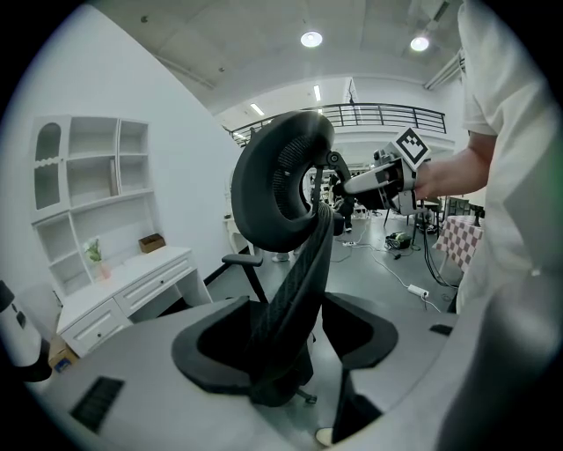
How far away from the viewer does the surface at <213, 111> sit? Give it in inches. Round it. 171 inches, roughly.
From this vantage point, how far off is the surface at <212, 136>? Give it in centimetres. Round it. Around 167 centimetres.
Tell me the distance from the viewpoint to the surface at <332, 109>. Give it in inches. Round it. That's 131 inches.
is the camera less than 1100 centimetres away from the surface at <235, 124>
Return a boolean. true
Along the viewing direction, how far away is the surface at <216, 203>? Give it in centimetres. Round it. The surface at <216, 203> sits about 188 centimetres away.
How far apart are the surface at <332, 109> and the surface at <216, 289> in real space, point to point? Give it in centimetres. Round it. Roughly 554 centimetres.
